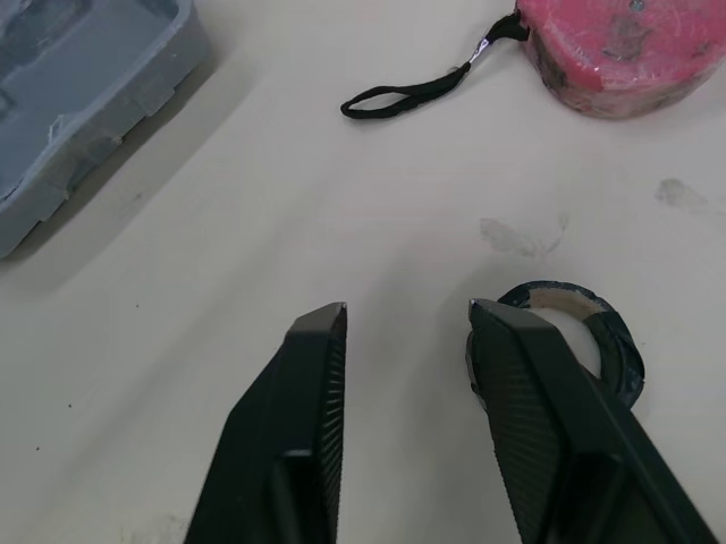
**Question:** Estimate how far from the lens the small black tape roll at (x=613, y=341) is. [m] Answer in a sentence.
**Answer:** In this image, the depth of the small black tape roll at (x=613, y=341) is roughly 0.117 meters.

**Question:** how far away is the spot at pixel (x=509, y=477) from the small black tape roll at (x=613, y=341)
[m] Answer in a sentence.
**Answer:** Going straight from the small black tape roll at (x=613, y=341) to the spot at pixel (x=509, y=477) covers 0.060 meters.

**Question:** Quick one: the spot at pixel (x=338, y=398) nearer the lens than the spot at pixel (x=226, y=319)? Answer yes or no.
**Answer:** Yes.

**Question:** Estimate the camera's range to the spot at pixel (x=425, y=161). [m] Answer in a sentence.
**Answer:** Measured from the camera, the spot at pixel (x=425, y=161) is 0.154 meters away.

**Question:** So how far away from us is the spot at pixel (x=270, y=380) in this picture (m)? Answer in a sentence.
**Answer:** The camera sees the spot at pixel (x=270, y=380) at a depth of 0.068 meters.

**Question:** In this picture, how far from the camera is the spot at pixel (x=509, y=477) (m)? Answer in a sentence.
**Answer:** Looking through the camera, the spot at pixel (x=509, y=477) is about 0.076 meters away.

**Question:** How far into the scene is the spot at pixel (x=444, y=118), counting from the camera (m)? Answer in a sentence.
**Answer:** The camera sees the spot at pixel (x=444, y=118) at a depth of 0.159 meters.

